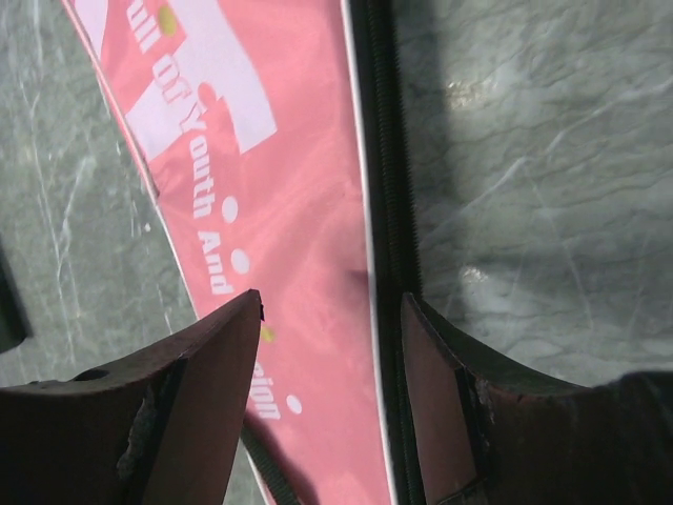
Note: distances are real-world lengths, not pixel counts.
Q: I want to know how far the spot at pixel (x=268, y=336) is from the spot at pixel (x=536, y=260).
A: They're about 12.3 centimetres apart.
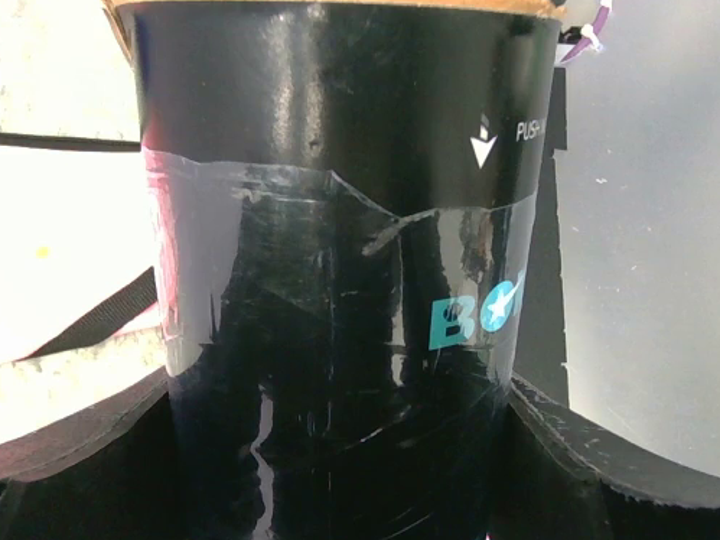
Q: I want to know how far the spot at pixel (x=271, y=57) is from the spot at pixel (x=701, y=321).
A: They're about 36.6 centimetres apart.
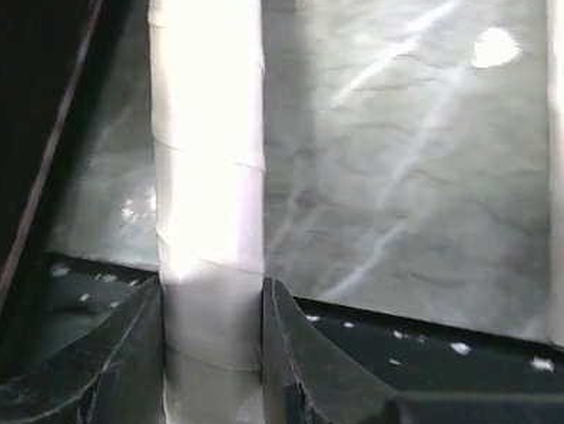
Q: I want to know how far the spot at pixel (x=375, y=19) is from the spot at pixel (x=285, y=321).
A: They're about 8.4 centimetres apart.
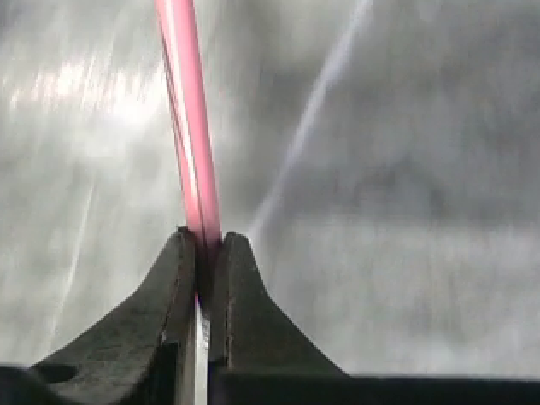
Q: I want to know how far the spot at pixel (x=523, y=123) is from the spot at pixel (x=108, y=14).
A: They're about 9.7 centimetres apart.
